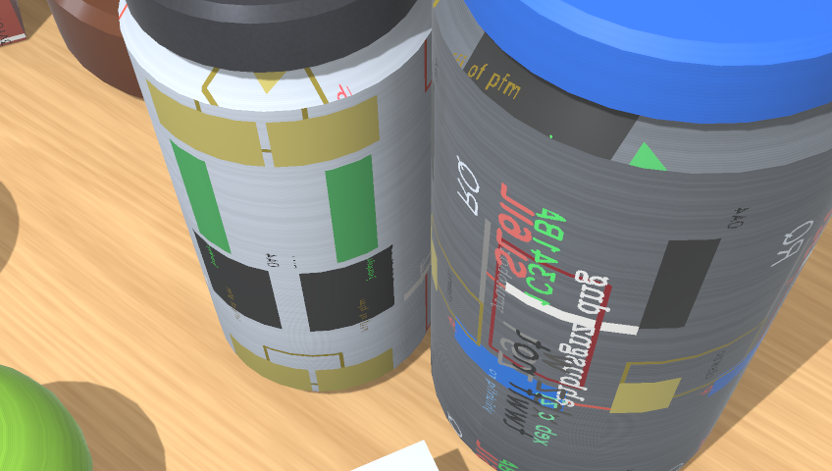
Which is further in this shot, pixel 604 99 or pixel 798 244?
pixel 798 244

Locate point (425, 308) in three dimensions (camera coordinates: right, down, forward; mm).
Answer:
(2, 19, 259)

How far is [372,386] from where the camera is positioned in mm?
268

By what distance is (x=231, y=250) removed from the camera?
0.214 meters

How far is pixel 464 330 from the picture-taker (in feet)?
0.686

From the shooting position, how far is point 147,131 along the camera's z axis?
321 millimetres

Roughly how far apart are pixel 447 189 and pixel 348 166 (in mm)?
20

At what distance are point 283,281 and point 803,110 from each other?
0.388ft

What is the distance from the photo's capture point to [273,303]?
22.6 centimetres

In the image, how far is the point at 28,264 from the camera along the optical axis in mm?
292

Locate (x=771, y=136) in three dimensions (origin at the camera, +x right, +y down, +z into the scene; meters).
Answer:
(0.050, -0.014, 0.140)

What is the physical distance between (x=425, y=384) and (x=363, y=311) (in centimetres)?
4.4

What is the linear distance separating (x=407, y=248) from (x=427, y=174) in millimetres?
20

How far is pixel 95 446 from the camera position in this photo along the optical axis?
25.9 centimetres

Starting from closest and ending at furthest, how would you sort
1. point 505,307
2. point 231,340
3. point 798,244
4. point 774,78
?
point 774,78 → point 798,244 → point 505,307 → point 231,340

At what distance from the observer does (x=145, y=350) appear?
0.275m

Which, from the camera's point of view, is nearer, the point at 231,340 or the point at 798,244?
the point at 798,244

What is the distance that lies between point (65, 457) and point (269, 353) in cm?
5.5

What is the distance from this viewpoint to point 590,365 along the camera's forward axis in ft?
0.619

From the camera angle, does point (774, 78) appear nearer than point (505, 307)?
Yes

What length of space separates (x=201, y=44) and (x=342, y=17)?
0.024 metres

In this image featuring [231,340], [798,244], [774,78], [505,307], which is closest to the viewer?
[774,78]

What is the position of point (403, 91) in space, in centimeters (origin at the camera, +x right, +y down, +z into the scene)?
(-0.2, -2.7, 18.4)
